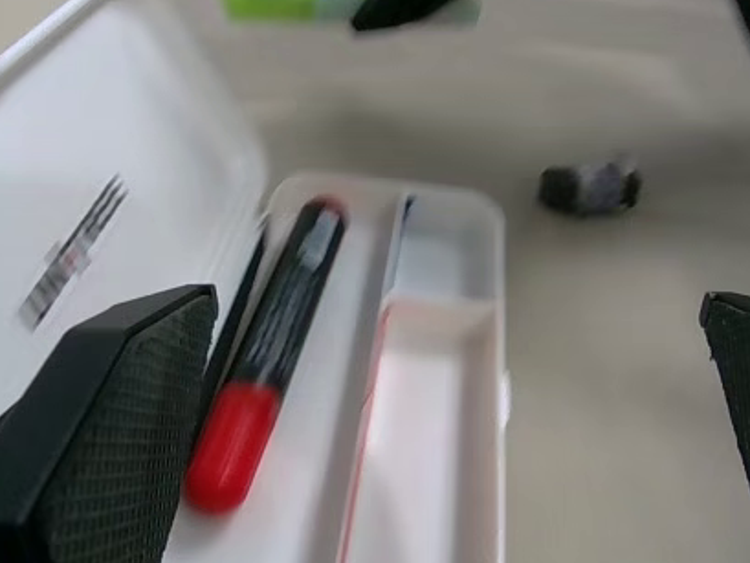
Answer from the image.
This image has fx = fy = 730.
### How much is the width of the marker seen at (244, 411) in mm? Leave out the unit.
16

### Tell me how far into the scene the marker seen at (244, 411) sits, measured from the camera. In mm, please. Leave out the unit.
195

